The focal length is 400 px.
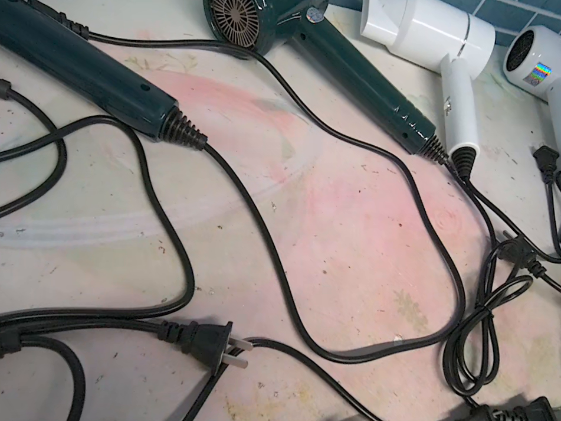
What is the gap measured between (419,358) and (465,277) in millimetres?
94

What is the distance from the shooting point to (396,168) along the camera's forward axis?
14.61 inches

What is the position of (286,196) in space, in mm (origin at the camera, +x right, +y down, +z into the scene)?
(6, -8, 315)

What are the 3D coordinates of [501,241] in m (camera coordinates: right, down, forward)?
(0.214, 0.029, 0.358)

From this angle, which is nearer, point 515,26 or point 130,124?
point 130,124

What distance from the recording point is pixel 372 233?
32.0cm

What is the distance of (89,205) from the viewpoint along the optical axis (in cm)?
26.5

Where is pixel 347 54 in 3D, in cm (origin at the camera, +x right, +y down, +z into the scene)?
(6.4, -13.2, 37.4)

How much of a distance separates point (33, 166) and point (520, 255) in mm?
381

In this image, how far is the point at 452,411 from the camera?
0.835 feet

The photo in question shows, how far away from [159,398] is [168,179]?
0.452 ft

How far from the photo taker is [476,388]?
26.3 centimetres

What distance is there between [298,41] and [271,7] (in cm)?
5.7

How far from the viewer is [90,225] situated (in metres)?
0.258

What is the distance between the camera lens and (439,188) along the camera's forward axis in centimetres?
37.6

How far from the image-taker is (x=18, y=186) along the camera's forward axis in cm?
25.9

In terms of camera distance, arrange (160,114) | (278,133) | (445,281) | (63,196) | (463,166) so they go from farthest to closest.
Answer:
(463,166) > (278,133) > (445,281) > (160,114) > (63,196)

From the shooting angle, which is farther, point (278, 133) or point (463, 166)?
point (463, 166)

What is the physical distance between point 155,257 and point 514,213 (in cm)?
35.3

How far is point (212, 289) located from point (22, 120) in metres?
0.160

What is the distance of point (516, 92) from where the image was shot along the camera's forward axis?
1.766 ft

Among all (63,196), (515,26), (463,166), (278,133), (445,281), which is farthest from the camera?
(515,26)
